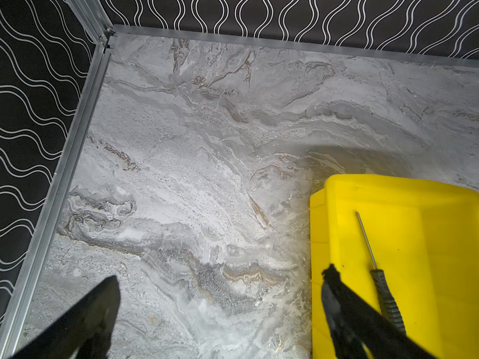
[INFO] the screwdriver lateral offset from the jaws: Right: 0.21 m
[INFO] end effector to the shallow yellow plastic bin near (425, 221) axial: 0.18 m
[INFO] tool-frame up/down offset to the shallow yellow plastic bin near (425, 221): Down: 0.11 m
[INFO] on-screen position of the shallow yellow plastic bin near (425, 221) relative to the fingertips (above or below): Above
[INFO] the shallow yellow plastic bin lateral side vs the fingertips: Right
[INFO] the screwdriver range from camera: 0.26 m
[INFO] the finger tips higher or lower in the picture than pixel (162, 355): Higher
